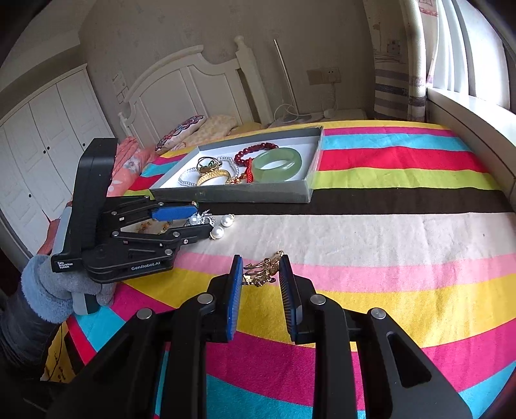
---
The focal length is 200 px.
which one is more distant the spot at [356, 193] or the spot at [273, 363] the spot at [356, 193]
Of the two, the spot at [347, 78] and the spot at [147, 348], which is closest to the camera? the spot at [147, 348]
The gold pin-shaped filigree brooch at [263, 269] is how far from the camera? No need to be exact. 125mm
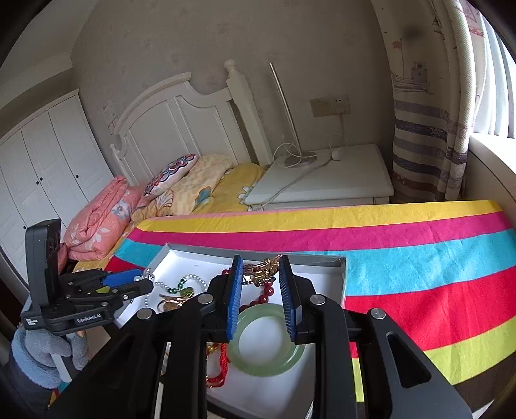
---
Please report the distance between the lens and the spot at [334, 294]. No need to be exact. 181mm
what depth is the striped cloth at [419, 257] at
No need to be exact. 172mm
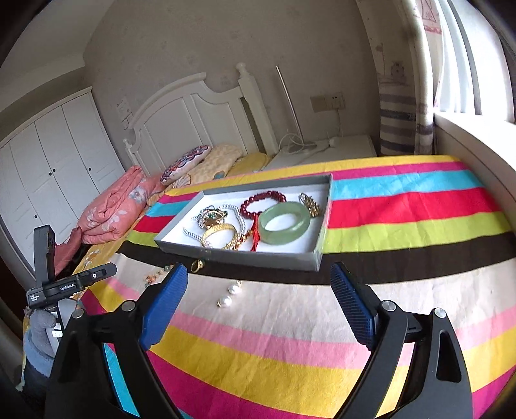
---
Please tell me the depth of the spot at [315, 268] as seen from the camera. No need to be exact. 203mm
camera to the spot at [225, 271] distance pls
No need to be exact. 255mm
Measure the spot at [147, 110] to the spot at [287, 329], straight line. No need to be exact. 1748mm
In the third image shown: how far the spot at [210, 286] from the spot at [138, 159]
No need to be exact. 2005mm
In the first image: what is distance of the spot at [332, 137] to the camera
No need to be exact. 335mm
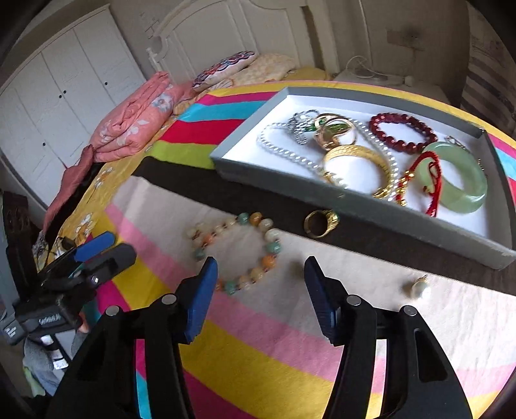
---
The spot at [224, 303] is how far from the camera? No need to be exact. 129mm
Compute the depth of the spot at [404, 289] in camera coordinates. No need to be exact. 95mm
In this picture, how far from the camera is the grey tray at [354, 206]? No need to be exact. 126mm
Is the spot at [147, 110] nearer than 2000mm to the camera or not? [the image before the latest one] yes
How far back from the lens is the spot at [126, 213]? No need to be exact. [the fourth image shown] 233mm
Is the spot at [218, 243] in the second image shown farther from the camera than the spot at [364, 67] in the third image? no
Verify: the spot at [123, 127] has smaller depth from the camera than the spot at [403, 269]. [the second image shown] no
